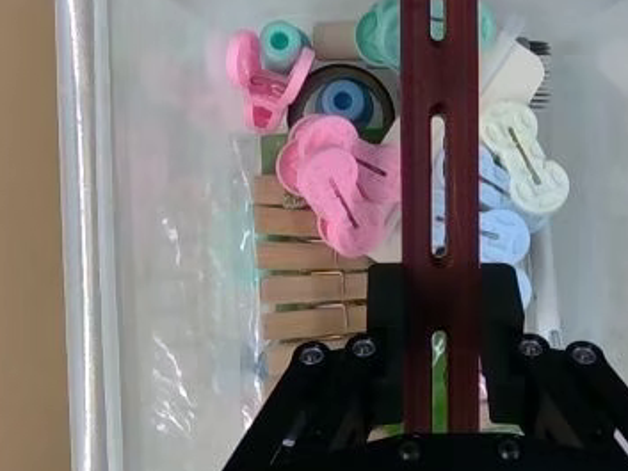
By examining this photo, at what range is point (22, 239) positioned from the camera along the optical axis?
436 mm

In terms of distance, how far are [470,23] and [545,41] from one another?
0.191 meters

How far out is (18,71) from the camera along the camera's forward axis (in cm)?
41.8

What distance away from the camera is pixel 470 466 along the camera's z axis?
0.116 metres

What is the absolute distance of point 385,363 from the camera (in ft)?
0.508

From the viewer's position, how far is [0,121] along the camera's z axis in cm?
42.5

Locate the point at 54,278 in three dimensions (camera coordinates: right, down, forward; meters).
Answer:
(-0.155, 0.025, 0.440)

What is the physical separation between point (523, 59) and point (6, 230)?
315mm

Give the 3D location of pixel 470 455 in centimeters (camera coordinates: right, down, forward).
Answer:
(2.7, 3.8, 11.8)

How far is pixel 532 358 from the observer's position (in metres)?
0.149

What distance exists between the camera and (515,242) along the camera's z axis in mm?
317

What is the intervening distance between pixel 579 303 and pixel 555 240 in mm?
34

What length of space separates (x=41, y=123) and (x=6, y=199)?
0.167 ft

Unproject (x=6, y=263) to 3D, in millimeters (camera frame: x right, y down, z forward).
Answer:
(-183, 17, 440)

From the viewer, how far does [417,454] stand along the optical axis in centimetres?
12.0

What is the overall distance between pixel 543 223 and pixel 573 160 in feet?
0.141

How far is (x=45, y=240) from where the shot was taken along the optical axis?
43.5 centimetres
